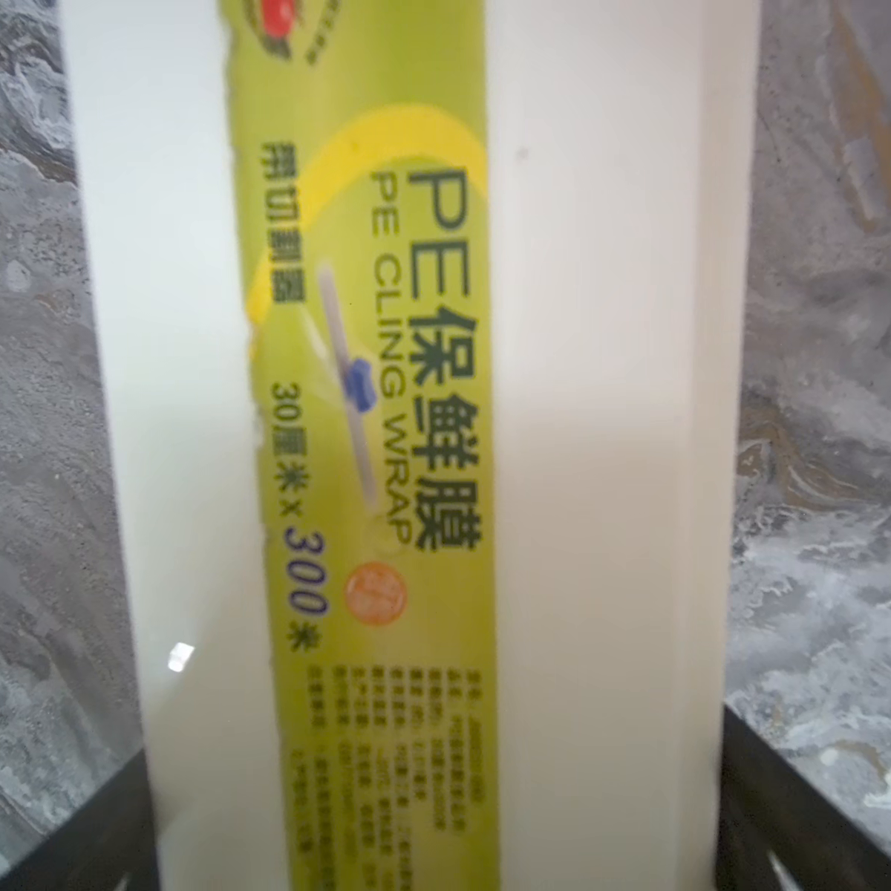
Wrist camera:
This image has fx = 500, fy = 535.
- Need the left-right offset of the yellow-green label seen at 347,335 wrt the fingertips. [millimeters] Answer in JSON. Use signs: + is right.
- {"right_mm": -13}
